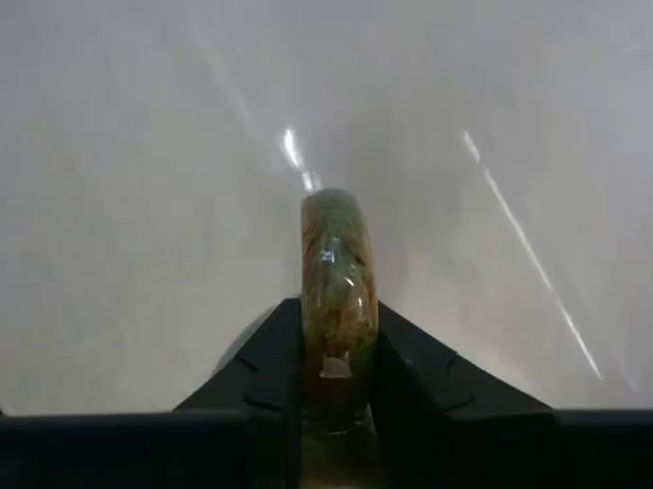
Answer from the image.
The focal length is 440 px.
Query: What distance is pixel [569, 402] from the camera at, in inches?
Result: It's roughly 10.4 inches from the lens.
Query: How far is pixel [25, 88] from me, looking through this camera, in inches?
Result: Estimated at 9.7 inches.
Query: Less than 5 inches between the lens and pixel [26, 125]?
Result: No
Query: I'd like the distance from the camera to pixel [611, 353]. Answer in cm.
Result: I'd say 25.5 centimeters.
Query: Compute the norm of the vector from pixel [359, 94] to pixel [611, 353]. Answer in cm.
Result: I get 20.0 centimeters.
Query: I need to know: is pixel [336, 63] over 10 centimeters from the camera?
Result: Yes
